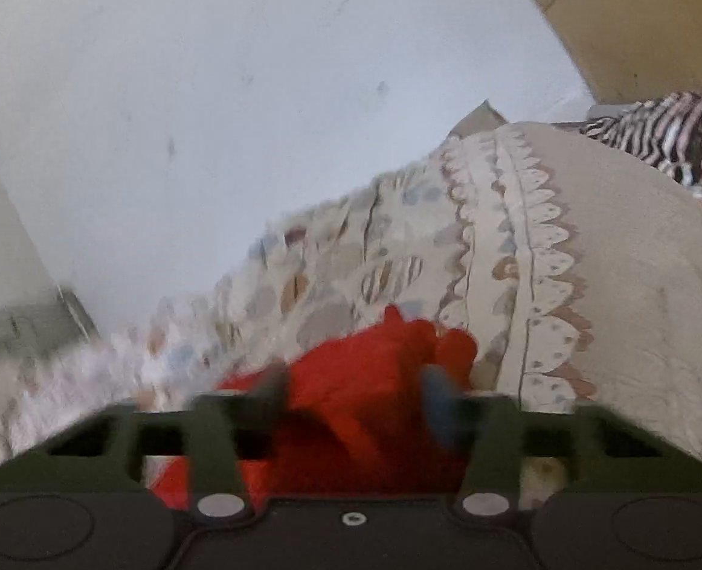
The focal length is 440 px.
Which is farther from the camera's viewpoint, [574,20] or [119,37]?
[119,37]

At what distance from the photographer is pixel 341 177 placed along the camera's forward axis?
1438 millimetres

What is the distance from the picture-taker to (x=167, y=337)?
0.683 metres

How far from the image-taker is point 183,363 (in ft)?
2.128

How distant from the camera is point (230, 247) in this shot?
1.593 m

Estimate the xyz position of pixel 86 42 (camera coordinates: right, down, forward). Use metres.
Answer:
(-1.078, -0.969, 1.402)

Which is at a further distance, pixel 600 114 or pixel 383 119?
pixel 383 119

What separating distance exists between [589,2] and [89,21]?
1774 millimetres

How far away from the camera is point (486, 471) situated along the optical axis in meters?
0.062

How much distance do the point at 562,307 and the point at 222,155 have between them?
1.446 m

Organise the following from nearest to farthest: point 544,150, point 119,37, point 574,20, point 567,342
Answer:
point 567,342
point 544,150
point 574,20
point 119,37

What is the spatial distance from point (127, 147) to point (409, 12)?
1140 millimetres

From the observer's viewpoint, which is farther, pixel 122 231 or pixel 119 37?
pixel 122 231

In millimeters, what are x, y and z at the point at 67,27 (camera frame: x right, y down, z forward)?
(-1203, -1069, 1390)

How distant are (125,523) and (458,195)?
0.532m

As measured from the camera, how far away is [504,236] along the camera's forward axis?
0.390 metres

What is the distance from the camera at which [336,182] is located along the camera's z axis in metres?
1.447

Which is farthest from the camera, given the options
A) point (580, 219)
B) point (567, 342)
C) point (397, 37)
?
point (397, 37)

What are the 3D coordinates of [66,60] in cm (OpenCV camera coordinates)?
(-120.3, -92.9, 144.2)

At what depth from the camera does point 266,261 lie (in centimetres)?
69.9

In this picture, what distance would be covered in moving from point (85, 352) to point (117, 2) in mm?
1364

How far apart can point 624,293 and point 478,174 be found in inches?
14.06

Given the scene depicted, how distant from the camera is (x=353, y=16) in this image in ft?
4.085
